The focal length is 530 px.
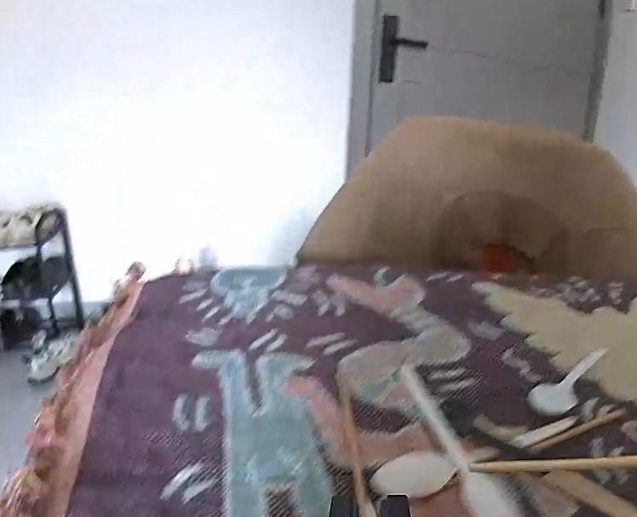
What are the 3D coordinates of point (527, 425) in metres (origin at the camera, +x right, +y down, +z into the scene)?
(0.153, 0.118, 0.347)

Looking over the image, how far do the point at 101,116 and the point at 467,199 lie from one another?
1.398 metres

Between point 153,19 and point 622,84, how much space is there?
5.085ft

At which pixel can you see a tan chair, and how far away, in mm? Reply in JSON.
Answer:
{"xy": [498, 194], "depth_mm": 768}

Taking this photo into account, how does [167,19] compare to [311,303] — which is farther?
[167,19]

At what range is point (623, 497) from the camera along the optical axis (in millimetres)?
276

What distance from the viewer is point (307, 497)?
0.941 ft

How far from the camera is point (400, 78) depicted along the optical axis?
1.660 m

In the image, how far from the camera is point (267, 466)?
310mm

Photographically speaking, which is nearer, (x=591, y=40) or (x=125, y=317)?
(x=125, y=317)

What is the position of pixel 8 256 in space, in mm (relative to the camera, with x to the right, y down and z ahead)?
(-1164, -69, 1742)

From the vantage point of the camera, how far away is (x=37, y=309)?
1762 millimetres

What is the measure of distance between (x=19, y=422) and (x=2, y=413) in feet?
0.331

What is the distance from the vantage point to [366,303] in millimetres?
520

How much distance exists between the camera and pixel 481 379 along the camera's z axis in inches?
15.86

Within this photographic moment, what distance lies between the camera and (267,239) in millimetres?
1882

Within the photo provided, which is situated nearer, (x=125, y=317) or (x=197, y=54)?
(x=125, y=317)

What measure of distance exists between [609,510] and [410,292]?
316 millimetres
